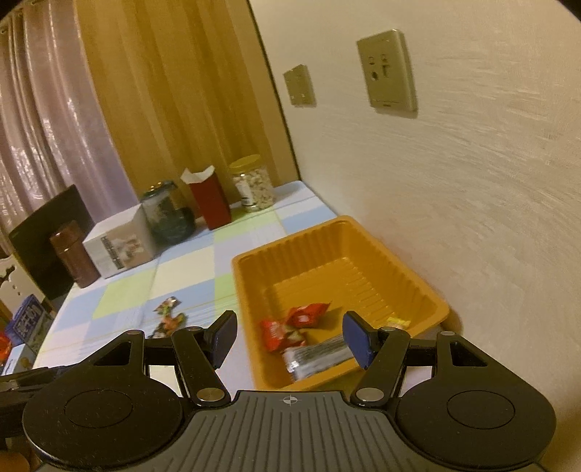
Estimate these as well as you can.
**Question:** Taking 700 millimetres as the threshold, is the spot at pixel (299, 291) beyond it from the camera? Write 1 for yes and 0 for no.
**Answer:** 0

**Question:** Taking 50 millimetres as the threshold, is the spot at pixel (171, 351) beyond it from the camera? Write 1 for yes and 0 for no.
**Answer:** 1

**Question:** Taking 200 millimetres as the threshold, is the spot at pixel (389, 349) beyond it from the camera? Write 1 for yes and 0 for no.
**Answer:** 0

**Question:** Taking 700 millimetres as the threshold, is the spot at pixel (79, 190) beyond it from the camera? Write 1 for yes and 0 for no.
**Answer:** 1

